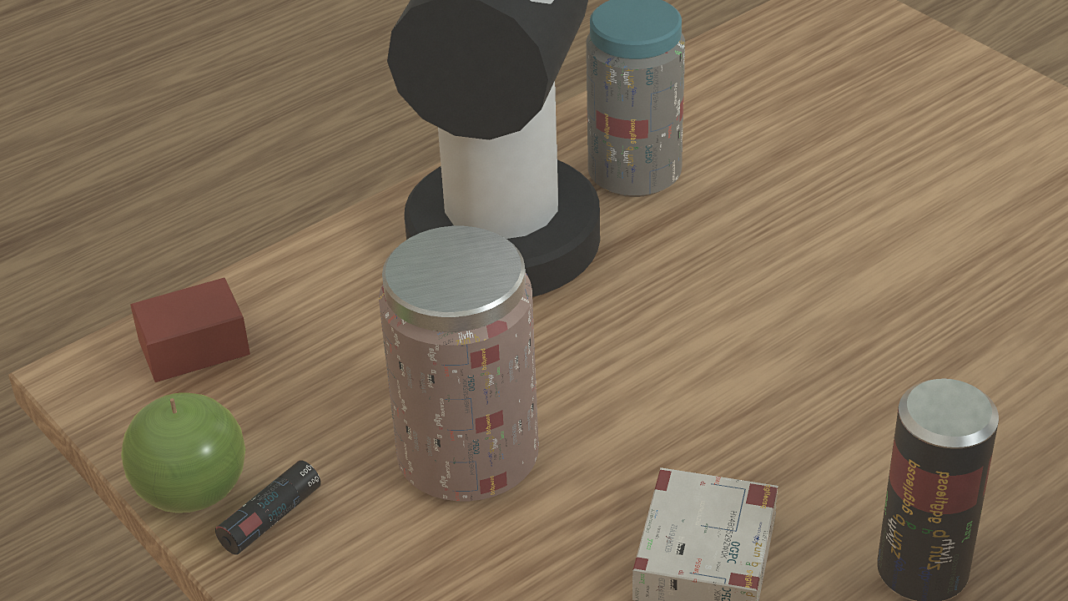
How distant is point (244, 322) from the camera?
3.913 feet

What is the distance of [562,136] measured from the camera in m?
1.397

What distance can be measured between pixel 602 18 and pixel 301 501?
412 millimetres

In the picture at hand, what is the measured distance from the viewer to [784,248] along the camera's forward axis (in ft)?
4.206

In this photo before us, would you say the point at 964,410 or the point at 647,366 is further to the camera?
the point at 647,366

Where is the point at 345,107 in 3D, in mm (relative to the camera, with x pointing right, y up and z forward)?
(-292, 298, 2760)

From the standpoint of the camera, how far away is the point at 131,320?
48.97 inches

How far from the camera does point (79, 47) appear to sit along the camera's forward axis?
2916 mm

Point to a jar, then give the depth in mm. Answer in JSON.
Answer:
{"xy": [635, 96], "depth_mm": 1269}

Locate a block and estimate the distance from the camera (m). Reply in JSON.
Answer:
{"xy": [190, 329], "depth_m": 1.180}

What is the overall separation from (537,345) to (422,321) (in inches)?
8.33

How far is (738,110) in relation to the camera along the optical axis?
1.416 meters

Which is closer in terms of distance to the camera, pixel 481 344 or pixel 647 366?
pixel 481 344

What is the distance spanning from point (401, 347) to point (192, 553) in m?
0.187

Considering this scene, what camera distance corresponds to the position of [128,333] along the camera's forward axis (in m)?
1.234

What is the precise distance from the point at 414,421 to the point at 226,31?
1.994 metres

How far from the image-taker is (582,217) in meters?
1.260

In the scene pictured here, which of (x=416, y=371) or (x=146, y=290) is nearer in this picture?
(x=416, y=371)

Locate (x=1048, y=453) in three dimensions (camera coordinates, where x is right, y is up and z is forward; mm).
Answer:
(322, -96, 1118)
